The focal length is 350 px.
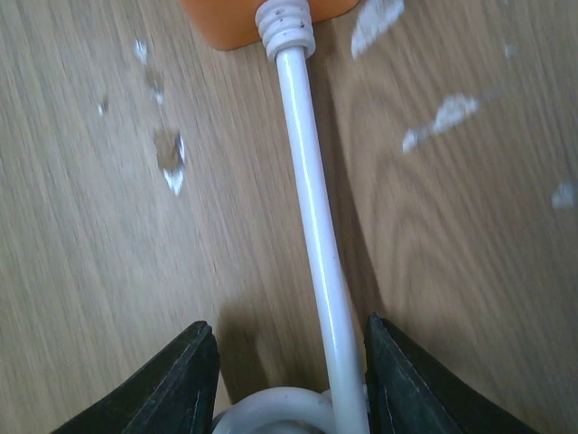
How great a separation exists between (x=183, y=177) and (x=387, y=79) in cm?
6.3

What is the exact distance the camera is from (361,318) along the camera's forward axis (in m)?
0.097

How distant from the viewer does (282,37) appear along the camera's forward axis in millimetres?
85

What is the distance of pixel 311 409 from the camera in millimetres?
85

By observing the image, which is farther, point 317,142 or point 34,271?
point 34,271

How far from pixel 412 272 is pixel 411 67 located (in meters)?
0.056

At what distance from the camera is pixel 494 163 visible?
0.306 feet

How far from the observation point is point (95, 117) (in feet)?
0.343

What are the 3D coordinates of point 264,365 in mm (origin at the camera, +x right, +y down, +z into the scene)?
(-7, 42, 100)

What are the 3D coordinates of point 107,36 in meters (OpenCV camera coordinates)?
(-0.054, -0.054, 0.104)

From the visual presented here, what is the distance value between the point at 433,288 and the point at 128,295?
0.285ft

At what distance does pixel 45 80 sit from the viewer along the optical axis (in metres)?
0.106

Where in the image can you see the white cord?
(312,208)

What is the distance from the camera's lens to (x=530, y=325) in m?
0.093

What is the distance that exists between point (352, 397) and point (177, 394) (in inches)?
1.44

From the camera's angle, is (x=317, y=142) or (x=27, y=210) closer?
(x=317, y=142)

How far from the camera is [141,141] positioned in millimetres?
103

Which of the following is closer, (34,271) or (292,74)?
(292,74)
